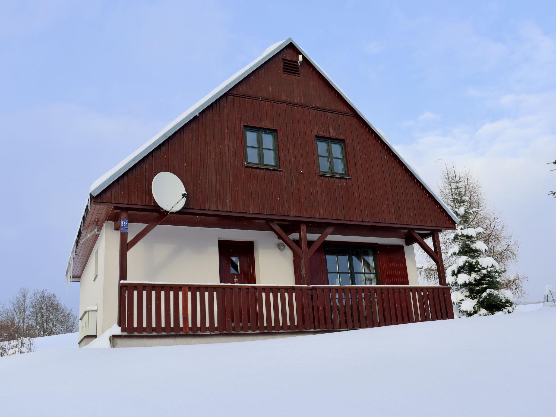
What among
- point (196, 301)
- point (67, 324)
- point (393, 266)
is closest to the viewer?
point (196, 301)

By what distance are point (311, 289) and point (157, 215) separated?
360 cm

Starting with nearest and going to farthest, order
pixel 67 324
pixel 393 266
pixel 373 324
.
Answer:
pixel 373 324 → pixel 393 266 → pixel 67 324

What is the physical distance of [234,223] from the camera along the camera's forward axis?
11.5 meters

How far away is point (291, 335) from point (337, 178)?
3989mm

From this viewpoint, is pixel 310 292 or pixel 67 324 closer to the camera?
pixel 310 292

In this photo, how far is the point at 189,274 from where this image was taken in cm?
1120

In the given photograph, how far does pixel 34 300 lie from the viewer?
36.1m

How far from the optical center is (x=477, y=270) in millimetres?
17609

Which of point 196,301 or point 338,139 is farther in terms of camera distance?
point 338,139

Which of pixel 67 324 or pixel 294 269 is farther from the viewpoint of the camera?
pixel 67 324

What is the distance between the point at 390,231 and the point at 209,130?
5.42m

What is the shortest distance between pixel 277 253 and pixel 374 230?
8.53ft

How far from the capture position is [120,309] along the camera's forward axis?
30.0ft

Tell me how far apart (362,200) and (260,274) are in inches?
121

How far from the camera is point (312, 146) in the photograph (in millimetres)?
12484

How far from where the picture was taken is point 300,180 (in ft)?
39.3

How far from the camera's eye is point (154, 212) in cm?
1034

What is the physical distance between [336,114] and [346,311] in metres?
5.08

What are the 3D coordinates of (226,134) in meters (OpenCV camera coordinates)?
(-1.15, -1.65, 11.44)

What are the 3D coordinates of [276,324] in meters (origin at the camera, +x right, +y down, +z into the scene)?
(-0.04, 2.34, 10.44)

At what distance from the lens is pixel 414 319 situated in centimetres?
1191

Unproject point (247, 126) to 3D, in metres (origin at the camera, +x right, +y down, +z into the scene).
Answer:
(-0.71, -1.90, 11.92)
